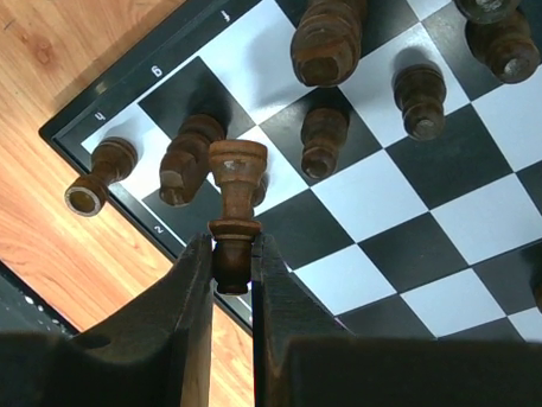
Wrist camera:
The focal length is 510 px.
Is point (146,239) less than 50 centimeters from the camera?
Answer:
Yes
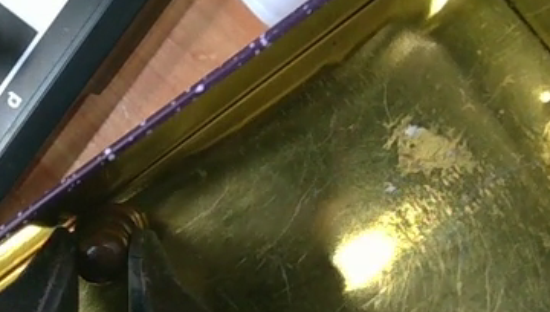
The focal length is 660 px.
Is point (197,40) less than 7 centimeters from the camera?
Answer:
No
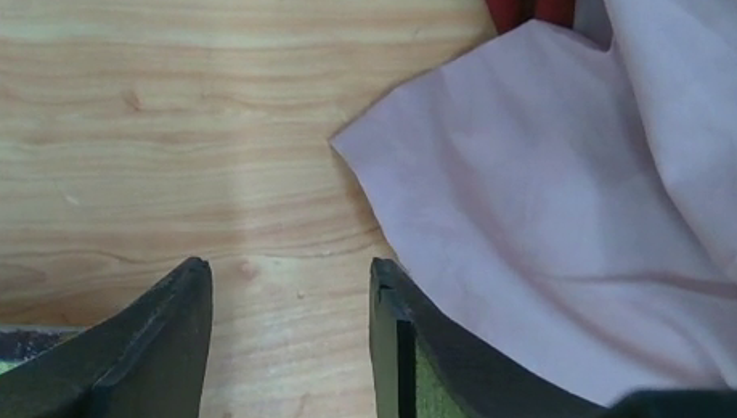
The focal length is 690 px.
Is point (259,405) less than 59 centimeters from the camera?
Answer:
Yes
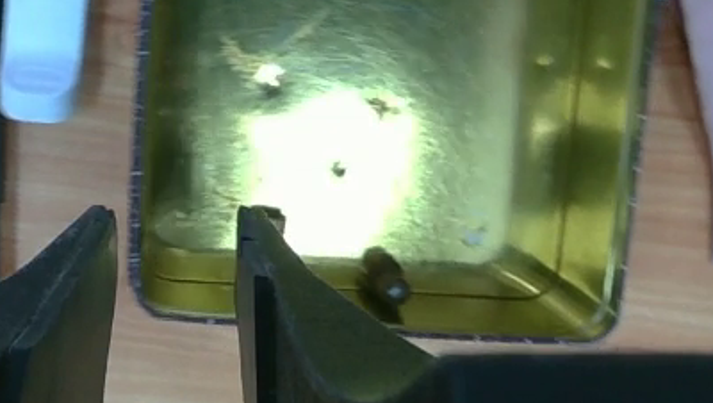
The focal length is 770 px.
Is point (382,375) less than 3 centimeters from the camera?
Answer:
No
